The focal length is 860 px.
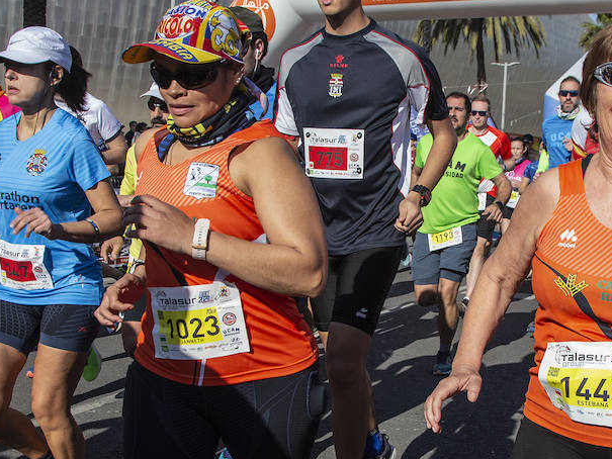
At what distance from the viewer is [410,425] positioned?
5114 mm

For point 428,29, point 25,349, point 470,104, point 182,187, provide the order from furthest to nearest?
point 428,29, point 470,104, point 25,349, point 182,187

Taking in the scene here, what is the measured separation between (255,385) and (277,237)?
433 mm

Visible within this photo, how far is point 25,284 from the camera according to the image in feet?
12.0

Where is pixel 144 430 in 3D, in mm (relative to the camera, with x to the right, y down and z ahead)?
(-442, 556, 2404)

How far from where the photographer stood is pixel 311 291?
2.37 meters

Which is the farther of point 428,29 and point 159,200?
point 428,29

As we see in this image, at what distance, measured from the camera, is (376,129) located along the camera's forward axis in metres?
3.81

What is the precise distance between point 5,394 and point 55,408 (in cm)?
24

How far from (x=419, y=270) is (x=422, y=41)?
113ft

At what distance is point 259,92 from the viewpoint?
289cm

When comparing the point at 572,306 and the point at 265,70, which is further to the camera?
the point at 265,70

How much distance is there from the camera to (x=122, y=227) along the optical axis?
11.3 feet

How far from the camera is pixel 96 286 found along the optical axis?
12.3ft

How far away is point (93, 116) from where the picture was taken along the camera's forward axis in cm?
550

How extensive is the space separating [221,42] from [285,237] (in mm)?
579

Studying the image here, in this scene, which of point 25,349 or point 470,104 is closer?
point 25,349

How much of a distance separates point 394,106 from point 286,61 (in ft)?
1.86

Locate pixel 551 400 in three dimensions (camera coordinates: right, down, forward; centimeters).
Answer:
(64, 44, 214)

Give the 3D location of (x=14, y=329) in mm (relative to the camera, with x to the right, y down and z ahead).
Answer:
(-1181, 414, 3656)

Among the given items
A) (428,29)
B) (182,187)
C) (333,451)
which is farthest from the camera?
(428,29)

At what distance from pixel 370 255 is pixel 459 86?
59.4 metres

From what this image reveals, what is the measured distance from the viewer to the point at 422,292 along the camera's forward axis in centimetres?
639
